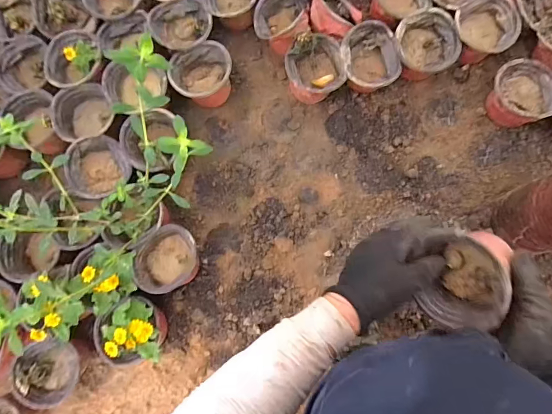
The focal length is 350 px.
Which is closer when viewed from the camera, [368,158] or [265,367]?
[265,367]

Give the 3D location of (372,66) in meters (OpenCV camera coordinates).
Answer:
(0.158, -0.230, 0.581)

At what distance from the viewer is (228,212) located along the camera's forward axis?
0.61m

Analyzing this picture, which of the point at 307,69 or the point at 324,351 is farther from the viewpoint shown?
the point at 307,69

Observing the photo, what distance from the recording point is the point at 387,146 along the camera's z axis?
0.59 metres

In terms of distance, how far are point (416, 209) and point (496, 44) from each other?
0.29m

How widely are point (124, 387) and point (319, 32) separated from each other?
0.67m

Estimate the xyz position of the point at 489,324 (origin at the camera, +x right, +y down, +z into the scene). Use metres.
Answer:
(0.197, 0.109, 0.327)

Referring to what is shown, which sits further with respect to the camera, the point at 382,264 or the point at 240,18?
the point at 240,18

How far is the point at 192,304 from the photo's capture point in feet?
1.92

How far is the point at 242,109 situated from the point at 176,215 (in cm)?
21.7

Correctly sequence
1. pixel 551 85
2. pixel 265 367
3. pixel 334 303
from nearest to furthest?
pixel 265 367
pixel 334 303
pixel 551 85

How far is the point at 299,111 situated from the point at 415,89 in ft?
0.67

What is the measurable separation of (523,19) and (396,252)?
1.516 ft

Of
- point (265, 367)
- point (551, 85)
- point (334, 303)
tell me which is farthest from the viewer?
point (551, 85)

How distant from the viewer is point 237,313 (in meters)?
0.58

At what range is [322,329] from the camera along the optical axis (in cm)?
32.8

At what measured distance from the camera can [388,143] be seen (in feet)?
1.94

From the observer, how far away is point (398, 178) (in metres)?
0.58

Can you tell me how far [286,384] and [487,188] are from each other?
46.5 cm

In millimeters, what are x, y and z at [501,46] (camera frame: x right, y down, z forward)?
(358, -255, 561)

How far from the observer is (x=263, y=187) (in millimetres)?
599

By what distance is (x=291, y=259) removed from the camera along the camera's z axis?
0.58 metres
